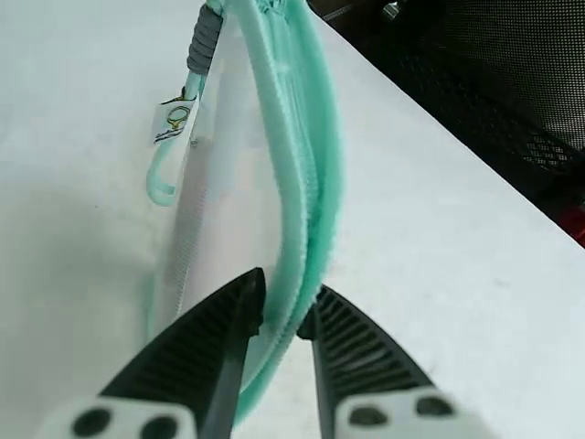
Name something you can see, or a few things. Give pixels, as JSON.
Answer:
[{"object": "teal zip band", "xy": [292, 137]}]

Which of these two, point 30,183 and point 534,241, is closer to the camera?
point 30,183

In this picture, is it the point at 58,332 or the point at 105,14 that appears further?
the point at 105,14

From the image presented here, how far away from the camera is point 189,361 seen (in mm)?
90

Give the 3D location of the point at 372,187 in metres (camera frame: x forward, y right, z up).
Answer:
(0.367, 0.063, 0.029)

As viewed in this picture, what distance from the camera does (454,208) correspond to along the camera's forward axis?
1.267ft

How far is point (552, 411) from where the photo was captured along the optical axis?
12.97 inches

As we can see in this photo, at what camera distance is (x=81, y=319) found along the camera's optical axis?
256mm

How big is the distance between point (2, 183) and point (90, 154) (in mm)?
58

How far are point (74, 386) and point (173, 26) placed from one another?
0.304 metres

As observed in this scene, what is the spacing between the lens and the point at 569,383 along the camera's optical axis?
1.130 feet

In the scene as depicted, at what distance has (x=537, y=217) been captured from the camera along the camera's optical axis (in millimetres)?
415

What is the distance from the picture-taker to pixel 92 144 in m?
0.305

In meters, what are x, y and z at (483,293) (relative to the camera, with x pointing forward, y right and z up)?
(0.356, 0.156, -0.063)

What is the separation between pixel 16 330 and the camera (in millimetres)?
243

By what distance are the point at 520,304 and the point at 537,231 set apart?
8.6 cm

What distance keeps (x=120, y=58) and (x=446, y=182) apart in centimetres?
31.1
